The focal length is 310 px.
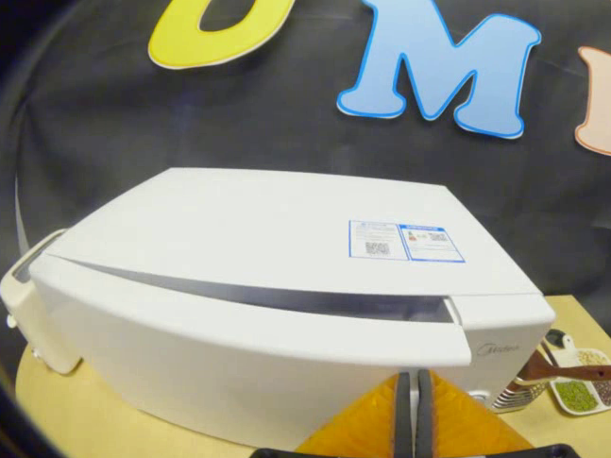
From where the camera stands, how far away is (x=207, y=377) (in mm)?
167

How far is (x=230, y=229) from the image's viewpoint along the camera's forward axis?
249 mm

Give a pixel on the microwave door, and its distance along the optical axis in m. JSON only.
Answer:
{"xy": [248, 337], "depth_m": 0.143}

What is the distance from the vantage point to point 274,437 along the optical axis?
0.207m

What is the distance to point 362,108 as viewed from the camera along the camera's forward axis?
0.477 m

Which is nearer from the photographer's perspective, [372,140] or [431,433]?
[431,433]

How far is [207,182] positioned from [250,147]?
0.188 metres

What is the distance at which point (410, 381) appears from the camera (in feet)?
0.410

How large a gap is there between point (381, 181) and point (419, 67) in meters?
0.270

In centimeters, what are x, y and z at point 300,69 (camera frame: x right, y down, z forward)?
(-3.2, -30.7, 45.9)

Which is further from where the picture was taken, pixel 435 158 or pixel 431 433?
pixel 435 158

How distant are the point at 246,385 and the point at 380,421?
0.101m

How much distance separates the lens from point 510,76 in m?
0.398

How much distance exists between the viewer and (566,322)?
1.349 ft

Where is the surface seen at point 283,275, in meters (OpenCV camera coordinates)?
(-0.015, 0.032, 0.190)

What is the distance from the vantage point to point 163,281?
0.627 feet

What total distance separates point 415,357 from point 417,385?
1.7cm

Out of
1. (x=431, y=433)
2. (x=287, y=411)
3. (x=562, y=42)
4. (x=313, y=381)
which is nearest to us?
(x=431, y=433)
